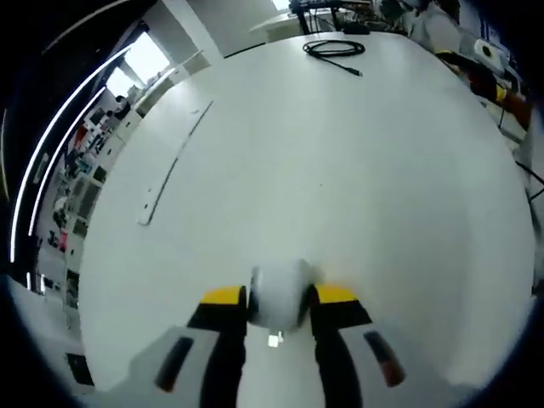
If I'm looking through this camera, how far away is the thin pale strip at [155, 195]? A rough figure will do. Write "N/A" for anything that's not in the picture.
It's 26 cm away.
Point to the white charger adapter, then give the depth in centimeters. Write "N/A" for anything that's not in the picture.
[279, 298], 8 cm
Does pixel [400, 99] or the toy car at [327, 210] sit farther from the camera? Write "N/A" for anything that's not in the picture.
N/A
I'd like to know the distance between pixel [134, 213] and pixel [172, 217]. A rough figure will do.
Roughly 14 cm in a straight line.
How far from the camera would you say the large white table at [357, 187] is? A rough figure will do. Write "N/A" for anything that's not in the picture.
15 cm, roughly.
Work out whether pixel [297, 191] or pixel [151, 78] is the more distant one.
It's pixel [151, 78].
